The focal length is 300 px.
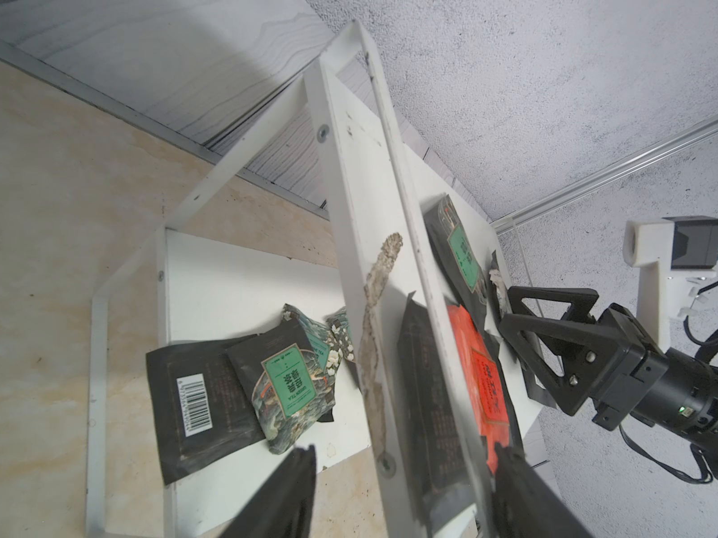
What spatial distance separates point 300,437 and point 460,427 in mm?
219

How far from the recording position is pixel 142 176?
0.41 metres

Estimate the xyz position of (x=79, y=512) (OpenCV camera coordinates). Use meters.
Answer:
(-0.232, 0.191, 0.272)

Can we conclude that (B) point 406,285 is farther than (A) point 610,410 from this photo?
No

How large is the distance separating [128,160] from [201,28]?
169 millimetres

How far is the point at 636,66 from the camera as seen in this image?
46.3 cm

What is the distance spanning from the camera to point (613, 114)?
1.785ft

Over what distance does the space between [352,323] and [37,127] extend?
0.43 meters

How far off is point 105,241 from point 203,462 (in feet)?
0.89

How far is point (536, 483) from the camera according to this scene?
61 mm

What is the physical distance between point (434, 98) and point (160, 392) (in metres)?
0.50

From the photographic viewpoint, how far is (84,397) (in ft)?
0.99

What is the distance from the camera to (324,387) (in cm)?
28.4

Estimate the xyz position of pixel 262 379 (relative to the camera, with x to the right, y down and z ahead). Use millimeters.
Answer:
(-74, 83, 244)

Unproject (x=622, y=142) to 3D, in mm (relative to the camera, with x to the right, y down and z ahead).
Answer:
(583, -262, 615)

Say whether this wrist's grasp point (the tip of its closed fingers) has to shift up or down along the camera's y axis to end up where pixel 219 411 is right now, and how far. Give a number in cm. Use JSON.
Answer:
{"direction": "down", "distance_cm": 3.9}

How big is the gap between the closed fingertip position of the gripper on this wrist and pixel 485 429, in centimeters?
6.6

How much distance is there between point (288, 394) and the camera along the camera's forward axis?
255 millimetres

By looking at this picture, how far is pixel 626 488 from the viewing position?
570mm

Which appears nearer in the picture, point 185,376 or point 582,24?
point 185,376

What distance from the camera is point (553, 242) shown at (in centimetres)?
76.0

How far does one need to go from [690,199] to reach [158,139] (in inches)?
39.53

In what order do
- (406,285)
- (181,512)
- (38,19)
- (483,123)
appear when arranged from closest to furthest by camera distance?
(406,285), (181,512), (38,19), (483,123)

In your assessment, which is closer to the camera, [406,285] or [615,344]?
[406,285]

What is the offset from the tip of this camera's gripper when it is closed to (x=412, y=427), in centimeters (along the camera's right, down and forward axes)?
(0.8, -0.3, 1.0)

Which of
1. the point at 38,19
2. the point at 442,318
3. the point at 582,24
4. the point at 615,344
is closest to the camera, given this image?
the point at 442,318

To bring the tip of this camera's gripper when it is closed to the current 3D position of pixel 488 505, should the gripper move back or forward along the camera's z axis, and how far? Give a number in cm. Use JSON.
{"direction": "back", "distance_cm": 2.1}
